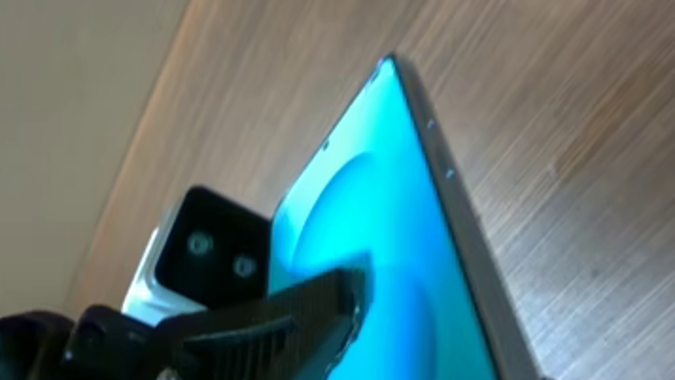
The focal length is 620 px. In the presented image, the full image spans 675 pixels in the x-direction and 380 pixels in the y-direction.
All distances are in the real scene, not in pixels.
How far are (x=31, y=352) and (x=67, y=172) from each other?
48.4cm

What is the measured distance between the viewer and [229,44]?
1.923ft

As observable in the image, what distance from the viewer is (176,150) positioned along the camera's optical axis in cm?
65.5

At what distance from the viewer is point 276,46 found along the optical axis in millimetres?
550

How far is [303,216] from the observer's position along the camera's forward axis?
0.194 m

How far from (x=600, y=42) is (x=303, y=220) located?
0.279 meters

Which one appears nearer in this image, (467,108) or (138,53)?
(467,108)

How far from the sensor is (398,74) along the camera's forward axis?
0.155m

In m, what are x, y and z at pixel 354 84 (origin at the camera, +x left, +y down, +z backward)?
(-0.013, -0.086, -0.503)

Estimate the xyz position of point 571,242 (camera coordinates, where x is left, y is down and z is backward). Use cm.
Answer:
(-15.0, 3.4, -41.5)

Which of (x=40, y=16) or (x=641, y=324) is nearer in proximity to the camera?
(x=641, y=324)

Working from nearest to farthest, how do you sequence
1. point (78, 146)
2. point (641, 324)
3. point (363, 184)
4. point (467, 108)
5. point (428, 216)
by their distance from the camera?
point (428, 216)
point (363, 184)
point (641, 324)
point (467, 108)
point (78, 146)

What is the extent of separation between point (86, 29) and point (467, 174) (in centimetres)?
37.0

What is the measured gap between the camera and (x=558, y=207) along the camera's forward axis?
1.370 ft

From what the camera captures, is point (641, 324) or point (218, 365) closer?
point (218, 365)

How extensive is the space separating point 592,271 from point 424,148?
32.3 centimetres

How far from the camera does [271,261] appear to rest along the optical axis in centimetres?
21.6

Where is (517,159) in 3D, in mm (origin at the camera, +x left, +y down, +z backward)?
(-120, -21, -430)

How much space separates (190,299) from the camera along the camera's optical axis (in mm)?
205

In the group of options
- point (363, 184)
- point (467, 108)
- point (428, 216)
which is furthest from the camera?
point (467, 108)

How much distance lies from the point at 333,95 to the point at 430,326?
1.400 ft

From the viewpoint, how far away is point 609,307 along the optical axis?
406 millimetres

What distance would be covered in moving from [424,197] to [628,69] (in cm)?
31.6
